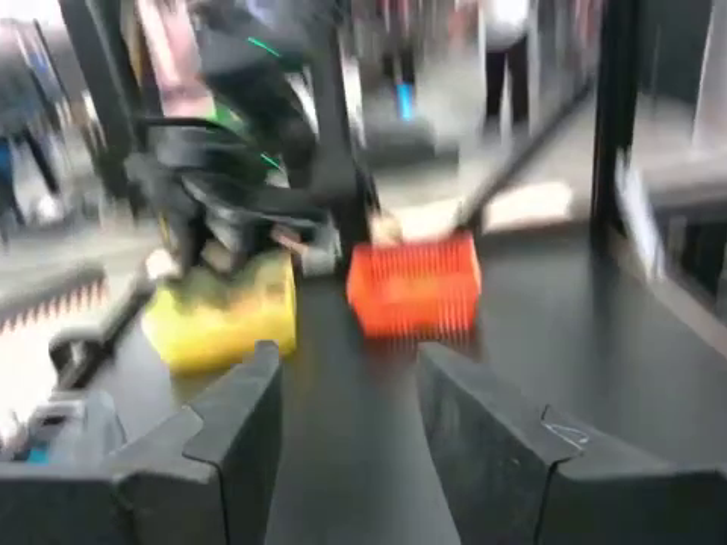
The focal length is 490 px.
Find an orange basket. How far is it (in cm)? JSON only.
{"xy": [396, 302], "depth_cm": 57.2}
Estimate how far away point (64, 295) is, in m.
3.228
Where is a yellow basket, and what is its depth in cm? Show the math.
Location: (206, 318)
Edges: (146, 333), (293, 301)
Apparent size = sqrt((293 - 146)^2 + (333 - 301)^2) = 150 px
Real size: about 18.5 cm
Depth = focal length * real size / apparent size = 490 * 18.5 / 150 = 60.4 cm
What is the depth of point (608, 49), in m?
0.587
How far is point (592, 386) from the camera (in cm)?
45.5
